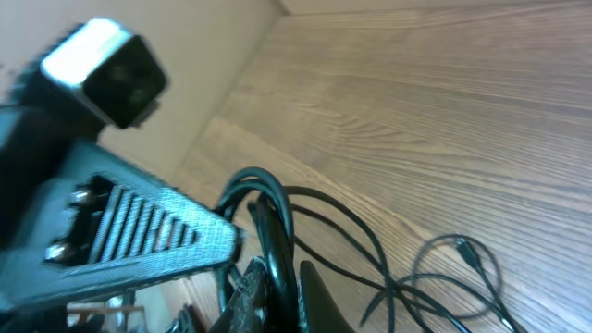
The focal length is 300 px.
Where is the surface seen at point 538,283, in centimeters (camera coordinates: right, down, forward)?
(25.2, 12.2, 30.6)

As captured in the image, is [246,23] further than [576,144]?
Yes

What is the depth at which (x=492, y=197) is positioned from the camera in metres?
0.37

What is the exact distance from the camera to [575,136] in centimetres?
34.2

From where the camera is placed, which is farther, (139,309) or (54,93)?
(139,309)

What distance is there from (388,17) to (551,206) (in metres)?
0.48

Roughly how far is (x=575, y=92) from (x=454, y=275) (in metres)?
0.27

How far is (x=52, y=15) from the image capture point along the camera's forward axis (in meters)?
0.66

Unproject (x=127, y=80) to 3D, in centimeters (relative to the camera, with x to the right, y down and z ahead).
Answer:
(-8.6, -4.4, 15.4)

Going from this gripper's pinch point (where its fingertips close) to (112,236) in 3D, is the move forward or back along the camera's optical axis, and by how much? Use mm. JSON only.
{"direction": "forward", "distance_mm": 21}

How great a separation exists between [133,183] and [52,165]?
0.105 feet

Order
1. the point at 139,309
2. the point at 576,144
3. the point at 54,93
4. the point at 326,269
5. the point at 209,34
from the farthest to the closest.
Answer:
the point at 139,309 > the point at 209,34 > the point at 326,269 > the point at 576,144 > the point at 54,93

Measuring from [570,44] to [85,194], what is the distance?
21.46 inches

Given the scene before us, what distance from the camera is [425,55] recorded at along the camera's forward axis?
1.729ft

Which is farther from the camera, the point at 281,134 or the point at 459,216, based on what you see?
the point at 281,134

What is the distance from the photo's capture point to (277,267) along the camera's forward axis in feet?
0.28

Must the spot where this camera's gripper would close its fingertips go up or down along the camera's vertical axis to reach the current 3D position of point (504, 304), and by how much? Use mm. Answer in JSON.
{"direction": "down", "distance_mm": 113}

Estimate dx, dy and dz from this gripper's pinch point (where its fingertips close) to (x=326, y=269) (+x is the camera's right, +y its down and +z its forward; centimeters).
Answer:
(5.1, 12.6, 36.7)

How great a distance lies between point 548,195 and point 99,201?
1.384ft

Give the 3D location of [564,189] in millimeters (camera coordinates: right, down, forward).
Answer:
(297, 27, 327)

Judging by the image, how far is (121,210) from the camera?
0.391 ft

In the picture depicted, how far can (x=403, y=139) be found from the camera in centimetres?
47.9

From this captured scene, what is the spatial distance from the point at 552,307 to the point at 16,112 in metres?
0.43

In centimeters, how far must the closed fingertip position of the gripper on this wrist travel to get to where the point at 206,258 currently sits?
3.8

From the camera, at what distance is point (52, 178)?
0.12 m

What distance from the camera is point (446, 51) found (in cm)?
50.4

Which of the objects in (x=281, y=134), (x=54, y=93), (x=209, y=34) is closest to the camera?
(x=54, y=93)
